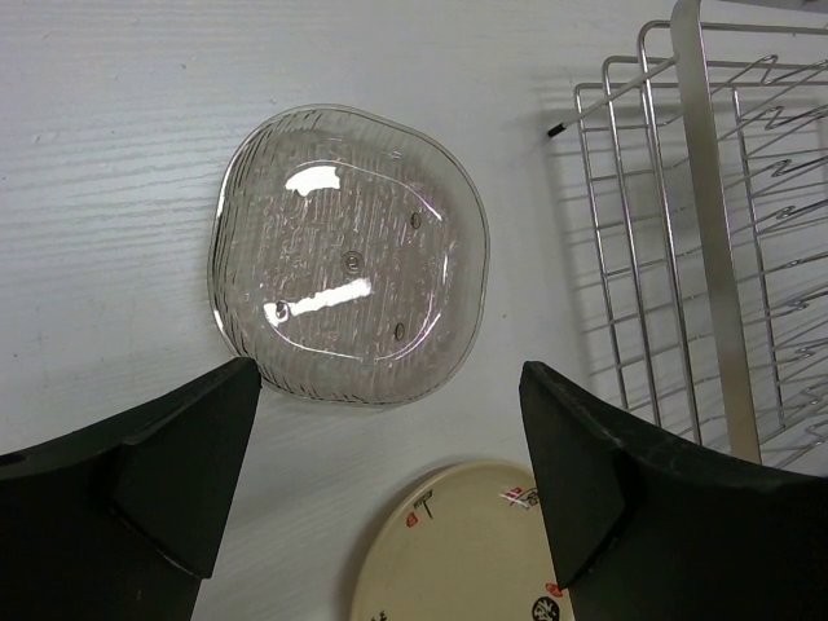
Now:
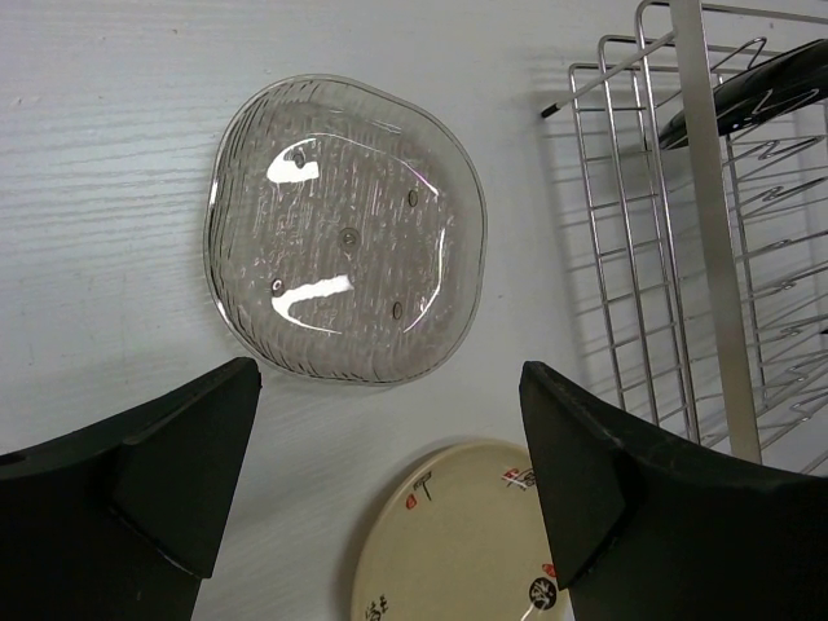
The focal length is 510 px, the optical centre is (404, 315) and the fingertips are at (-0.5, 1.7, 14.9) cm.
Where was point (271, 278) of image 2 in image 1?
[275, 301]
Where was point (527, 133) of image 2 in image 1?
[532, 153]
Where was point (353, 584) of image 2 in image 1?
[353, 600]
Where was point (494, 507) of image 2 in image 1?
[497, 527]
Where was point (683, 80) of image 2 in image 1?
[684, 101]
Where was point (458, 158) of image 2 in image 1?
[461, 181]
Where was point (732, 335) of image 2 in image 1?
[734, 357]
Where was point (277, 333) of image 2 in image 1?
[280, 356]
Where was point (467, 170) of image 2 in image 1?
[470, 192]
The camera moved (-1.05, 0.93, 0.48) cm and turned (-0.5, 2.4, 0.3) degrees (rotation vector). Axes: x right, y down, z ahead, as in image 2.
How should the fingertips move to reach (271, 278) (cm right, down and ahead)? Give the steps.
Same point in image 1: (275, 301)
Lens distortion: small
Corrected for the turn = (275, 301) rotated by (0.5, -2.4, -0.3) degrees = (252, 297)
Disparity in x = 252 - 271 = -19 px
Pixels from centre = 252 - 404 = -152 px
Depth = (focal length * move right - pixels from centre * move ahead) / disparity = (510 * (-1.05) - (-152) * 0.48) / (-19) = (-535.5 - (-72.96)) / (-19) = -462.54 / (-19) = 24.3 cm
Right of the camera = (x - centre x) * depth / focal length = (271 - 404) * 24.3 / 510 = -6.3 cm
Down from the camera = (y - centre y) * depth / focal length = (278 - 315) * 24.3 / 510 = -1.8 cm
From the fingertips = (right, down, depth) - fingertips = (-6.3, -1.8, 24.3) - (-0.5, 1.7, 14.9) = (-5.8, -3.5, 9.4) cm
Would the fingertips close on that exact spot? no
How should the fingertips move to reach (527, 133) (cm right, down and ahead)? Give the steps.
Same point in image 1: (532, 153)
Lens distortion: small
Corrected for the turn = (532, 153) rotated by (0.5, -2.4, -0.3) degrees = (509, 149)
Disparity in x = 509 - 527 = -18 px
Pixels from centre = 509 - 404 = 105 px
Depth = (focal length * move right - pixels from centre * move ahead) / disparity = (510 * (-1.05) - 105 * 0.48) / (-18) = (-535.5 - 50.4) / (-18) = -585.9 / (-18) = 32.5 cm
Right of the camera = (x - centre x) * depth / focal length = (527 - 404) * 32.5 / 510 = 7.8 cm
Down from the camera = (y - centre y) * depth / focal length = (133 - 315) * 32.5 / 510 = -11.6 cm
From the fingertips = (right, down, depth) - fingertips = (7.8, -11.6, 32.5) - (-0.5, 1.7, 14.9) = (8.3, -13.3, 17.6) cm
Would the fingertips close on that exact spot? no
